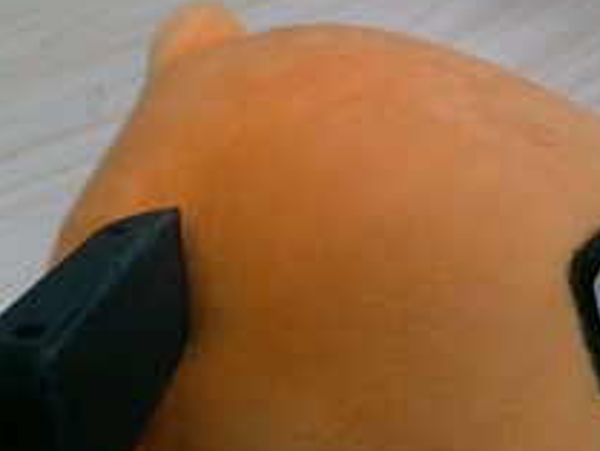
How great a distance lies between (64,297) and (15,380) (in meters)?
0.011

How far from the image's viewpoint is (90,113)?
23.6 cm

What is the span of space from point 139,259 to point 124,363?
1.3 cm

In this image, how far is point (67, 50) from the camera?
254mm

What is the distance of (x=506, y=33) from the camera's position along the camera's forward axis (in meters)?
0.251

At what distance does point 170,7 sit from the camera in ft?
0.868

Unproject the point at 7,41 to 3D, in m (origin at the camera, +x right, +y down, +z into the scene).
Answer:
(-0.114, -0.072, 0.258)

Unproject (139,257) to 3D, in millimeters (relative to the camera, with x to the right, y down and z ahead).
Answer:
(-20, 4, 83)

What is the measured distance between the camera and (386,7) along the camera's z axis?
0.261 metres

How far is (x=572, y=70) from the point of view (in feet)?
0.785

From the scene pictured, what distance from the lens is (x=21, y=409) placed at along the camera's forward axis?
0.211 feet

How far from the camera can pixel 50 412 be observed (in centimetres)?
6.4

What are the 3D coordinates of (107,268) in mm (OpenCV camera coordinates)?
(-23, 5, 78)

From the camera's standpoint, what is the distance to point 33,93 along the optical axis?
0.795 ft
